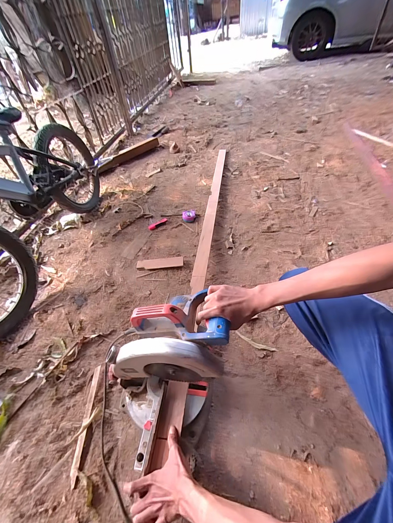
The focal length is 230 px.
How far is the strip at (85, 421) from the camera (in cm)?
61.1
